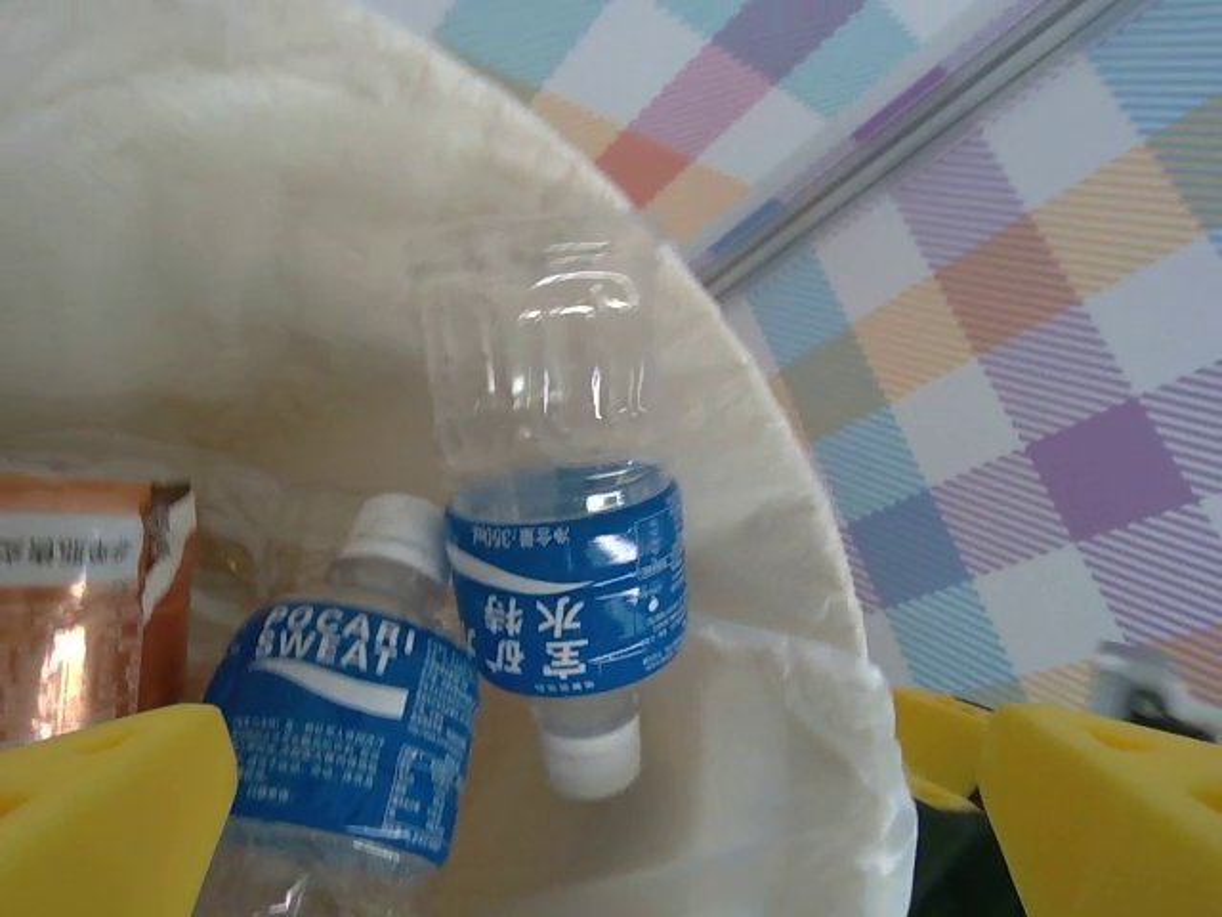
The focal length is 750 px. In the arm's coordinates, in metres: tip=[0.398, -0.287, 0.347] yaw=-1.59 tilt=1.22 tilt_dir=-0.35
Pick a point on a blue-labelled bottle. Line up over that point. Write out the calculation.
Blue-labelled bottle: pixel (346, 686)
Where the gripper would land: (294, 845)
Gap right in the picture ≈ 0.002 m
Gap up in the picture ≈ 0.031 m
Picture right, in the arm's axes = (cos(yaw), sin(yaw)) = (cos(-1.59), sin(-1.59)) = (-0.019, -1.000)
Picture up, in the arm's axes = (-sin(yaw), cos(yaw)) = (1.000, -0.019)
Move = gap right * picture right + gap up * picture up = 0.002 * (-0.019, -1.000) + 0.031 * (1.000, -0.019) = (0.031, -0.003) m
Target = tip + move = (0.398, -0.287) + (0.031, -0.003) = (0.429, -0.290) m
Length of the move = sqrt(0.031^2 + (-0.003)^2) = 0.031 m
Lined up to begin with (within 0.02 m)? 0.031 >= 0.02, so no
